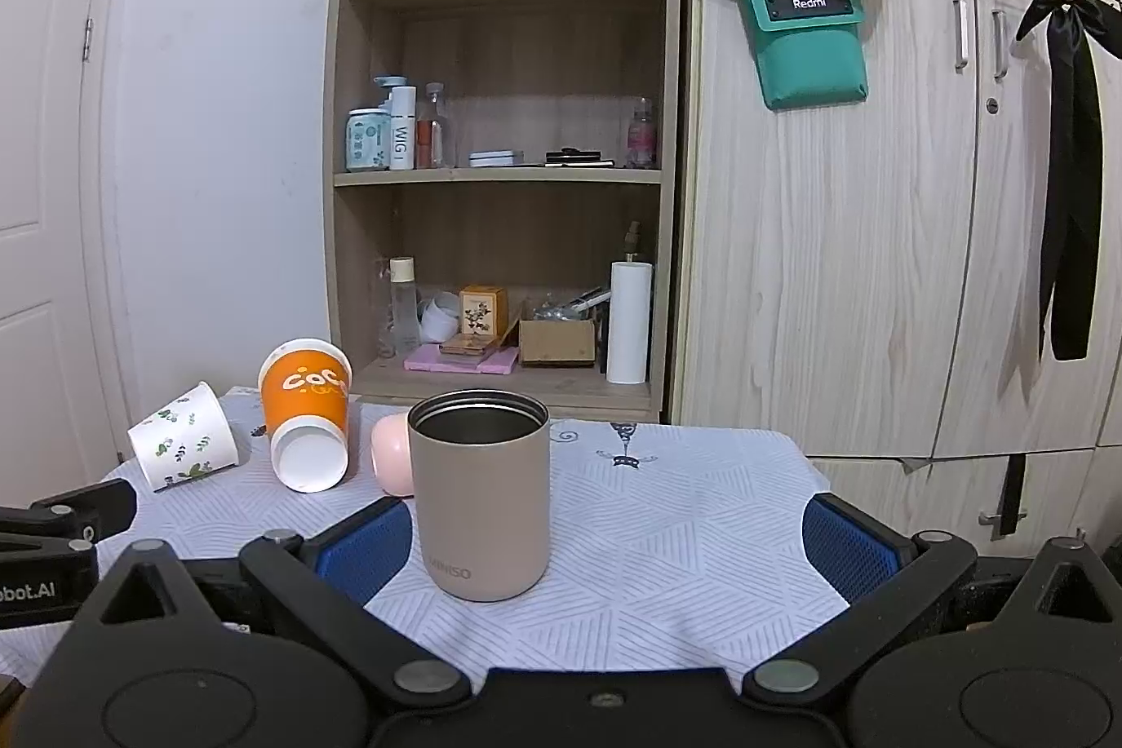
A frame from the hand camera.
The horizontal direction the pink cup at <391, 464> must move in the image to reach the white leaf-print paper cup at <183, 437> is left.
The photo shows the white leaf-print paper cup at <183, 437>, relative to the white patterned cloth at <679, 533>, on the left.
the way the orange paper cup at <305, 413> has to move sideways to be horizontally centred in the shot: right.
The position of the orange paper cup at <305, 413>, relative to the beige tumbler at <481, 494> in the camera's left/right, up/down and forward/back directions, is 16 cm to the left, 3 cm up and 12 cm forward.
